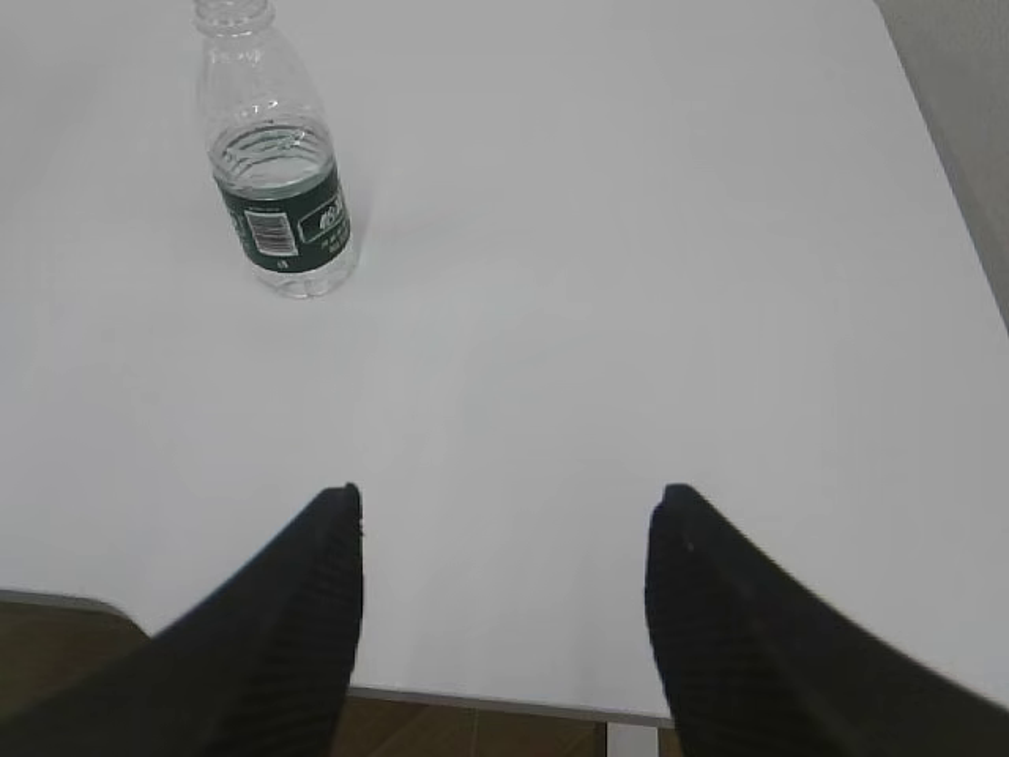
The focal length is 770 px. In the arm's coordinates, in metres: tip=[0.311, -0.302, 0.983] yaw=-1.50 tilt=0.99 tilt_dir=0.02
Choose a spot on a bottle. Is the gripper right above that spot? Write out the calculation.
Bottle: pixel (268, 137)
Going straight down, the gripper lands at: (455, 711)
Gap right in the image ≈ -0.088 m
Gap up in the image ≈ 0.220 m
Image right, in the arm's axes = (cos(yaw), sin(yaw)) = (cos(-1.50), sin(-1.50)) = (0.071, -0.997)
Image up, in the arm's axes = (-sin(yaw), cos(yaw)) = (0.997, 0.071)
Move = gap right × image right + gap up × image up = -0.088 × (0.071, -0.997) + 0.220 × (0.997, 0.071) = (0.213, 0.103) m
Target = tip + move = (0.311, -0.302) + (0.213, 0.103) = (0.524, -0.199) m
Distance to move = √(0.213² + 0.103²) = 0.237 m
Lined up (within 0.02 m)? 0.237 ≥ 0.02, so no
